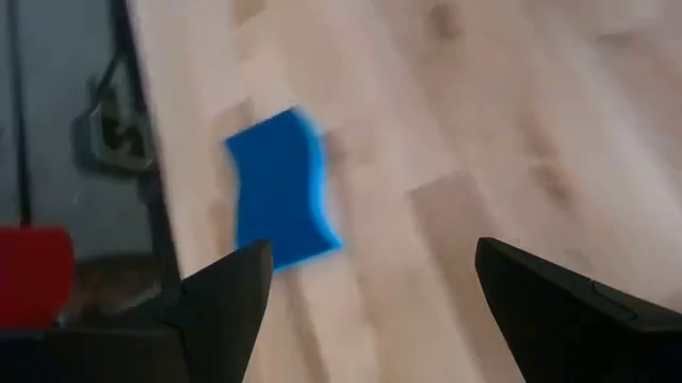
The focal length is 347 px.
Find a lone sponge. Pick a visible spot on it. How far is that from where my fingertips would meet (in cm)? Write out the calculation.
Where the fingertips would meet: at (381, 250), depth ~ 10.9 cm
Lone sponge: at (280, 193), depth ~ 23.9 cm
Ahead = object depth - fingertip depth = 23.9 - 10.9 = 13.0 cm
Right of the fingertips ~ -5.7 cm
Down from the fingertips ~ -1.8 cm
Total distance = sqrt(ahead**2 + right**2 + down**2) = sqrt(13.0**2 + (-5.7)**2 + (-1.8)**2) = 14.3 cm
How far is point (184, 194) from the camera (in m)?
0.282
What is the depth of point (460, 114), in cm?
22.4
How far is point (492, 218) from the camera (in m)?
0.206
